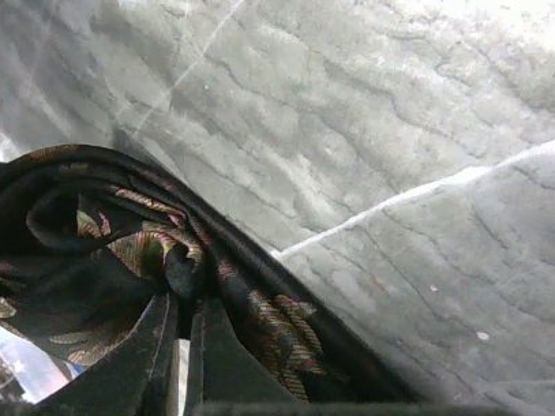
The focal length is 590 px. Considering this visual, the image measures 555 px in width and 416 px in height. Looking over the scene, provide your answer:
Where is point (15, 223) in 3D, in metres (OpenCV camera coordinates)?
(-0.062, 0.003, 0.135)

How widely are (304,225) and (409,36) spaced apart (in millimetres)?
46

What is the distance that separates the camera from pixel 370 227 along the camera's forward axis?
101mm

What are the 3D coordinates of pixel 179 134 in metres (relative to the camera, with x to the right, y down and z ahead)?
(-0.022, -0.016, 0.128)

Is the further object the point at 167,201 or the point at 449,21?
the point at 167,201

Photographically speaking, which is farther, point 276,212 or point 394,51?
point 276,212

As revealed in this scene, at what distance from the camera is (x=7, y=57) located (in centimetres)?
17.6

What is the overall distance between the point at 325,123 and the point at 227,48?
0.022m

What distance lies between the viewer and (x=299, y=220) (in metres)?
0.114

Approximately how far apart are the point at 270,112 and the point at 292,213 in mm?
21

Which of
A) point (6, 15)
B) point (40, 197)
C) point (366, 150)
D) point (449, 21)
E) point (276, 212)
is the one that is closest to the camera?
point (449, 21)

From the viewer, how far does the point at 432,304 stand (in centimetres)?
10.0

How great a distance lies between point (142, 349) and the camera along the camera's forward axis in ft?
0.316

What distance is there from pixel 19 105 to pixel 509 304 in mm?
165

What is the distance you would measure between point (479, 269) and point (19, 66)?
0.145m

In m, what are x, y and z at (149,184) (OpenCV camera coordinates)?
(-0.031, -0.006, 0.141)

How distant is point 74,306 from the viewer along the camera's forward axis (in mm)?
128

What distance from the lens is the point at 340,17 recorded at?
82mm

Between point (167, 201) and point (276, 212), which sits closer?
point (276, 212)

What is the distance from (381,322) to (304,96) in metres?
0.046

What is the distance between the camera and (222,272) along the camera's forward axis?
0.423 ft

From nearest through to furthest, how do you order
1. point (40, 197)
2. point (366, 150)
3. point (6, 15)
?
point (366, 150)
point (40, 197)
point (6, 15)

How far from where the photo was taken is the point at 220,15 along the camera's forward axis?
99 mm
